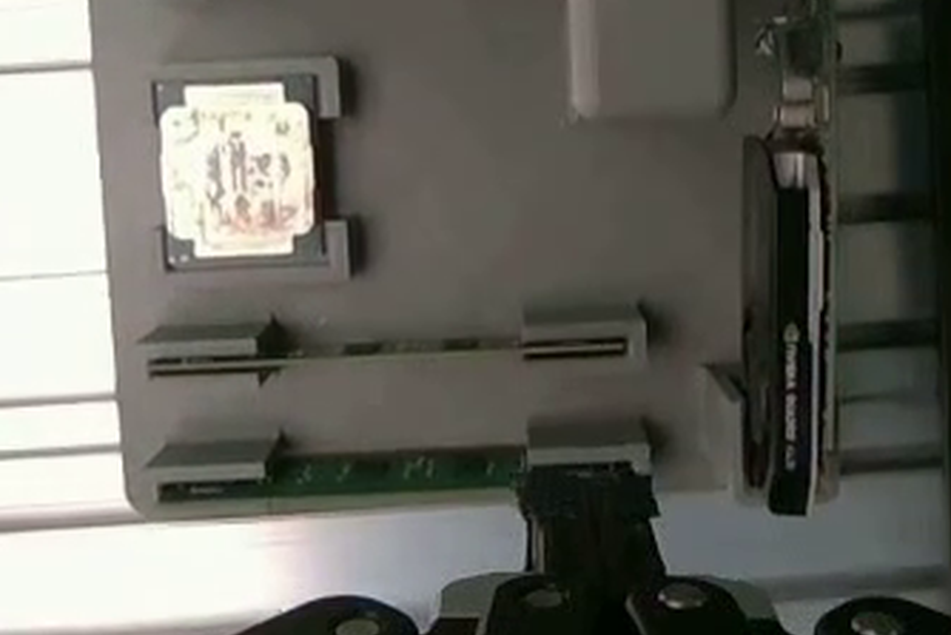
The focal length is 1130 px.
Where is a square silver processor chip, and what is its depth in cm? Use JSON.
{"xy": [237, 158], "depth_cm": 32.0}
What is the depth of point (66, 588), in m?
0.354
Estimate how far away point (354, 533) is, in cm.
35.2
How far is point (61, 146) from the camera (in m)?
0.343
